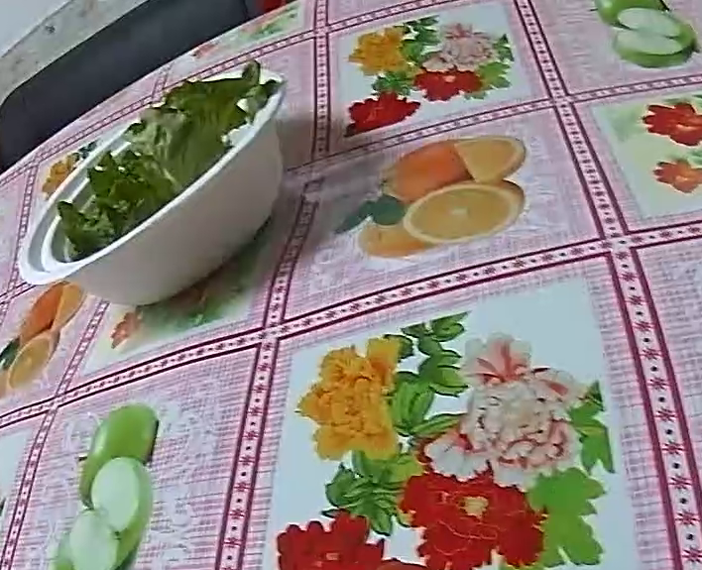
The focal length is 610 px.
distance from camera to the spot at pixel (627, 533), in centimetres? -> 11.8 cm.
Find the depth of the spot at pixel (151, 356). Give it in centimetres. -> 25.1 cm.
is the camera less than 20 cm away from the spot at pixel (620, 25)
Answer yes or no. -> No.
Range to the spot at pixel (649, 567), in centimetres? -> 11.0 cm.
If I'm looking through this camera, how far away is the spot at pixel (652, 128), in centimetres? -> 22.8 cm.
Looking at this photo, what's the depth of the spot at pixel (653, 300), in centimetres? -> 16.0 cm.
